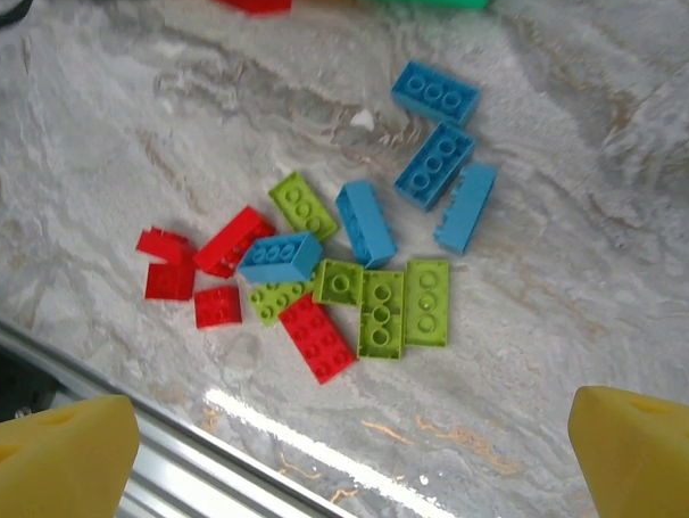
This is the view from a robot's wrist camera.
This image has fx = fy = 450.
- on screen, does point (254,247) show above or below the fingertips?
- Above
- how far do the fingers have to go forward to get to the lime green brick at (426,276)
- Roughly 223mm
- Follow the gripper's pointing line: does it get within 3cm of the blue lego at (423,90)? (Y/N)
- N
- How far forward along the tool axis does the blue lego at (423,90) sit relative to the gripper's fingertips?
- Roughly 302mm
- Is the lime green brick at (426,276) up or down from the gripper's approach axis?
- Down
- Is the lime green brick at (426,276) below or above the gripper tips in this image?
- Above
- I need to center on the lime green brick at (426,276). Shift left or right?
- Right
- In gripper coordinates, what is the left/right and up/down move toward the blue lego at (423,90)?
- Right by 60mm, then up by 33mm
